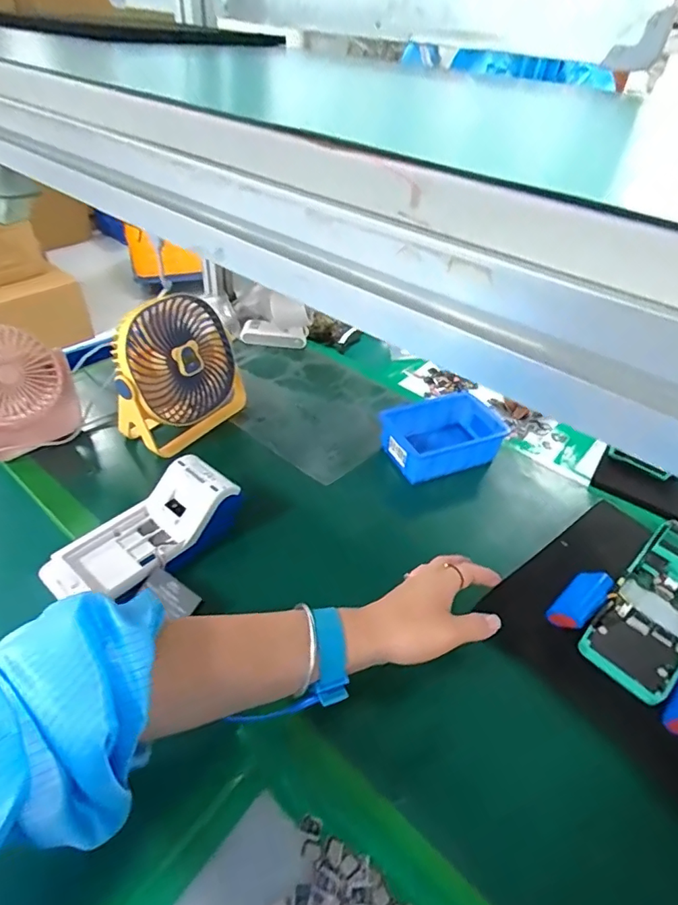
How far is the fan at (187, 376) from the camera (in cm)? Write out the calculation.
Endpoints: (168, 294), (168, 459)
True span ≈ 20.5 cm
Apparent span = 459 - 294 = 165 px
Focal length ≈ 500 px
Depth = focal length × true span / apparent span = 500 × 20.5 / 165 = 62.1 cm
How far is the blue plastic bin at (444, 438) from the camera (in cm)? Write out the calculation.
Endpoints: (384, 451), (503, 421)
True span ≈ 16.3 cm
Apparent span = √((503 - 384)² + (451 - 421)²) = 123 px
Depth = focal length × true span / apparent span = 500 × 16.3 / 123 = 66.3 cm
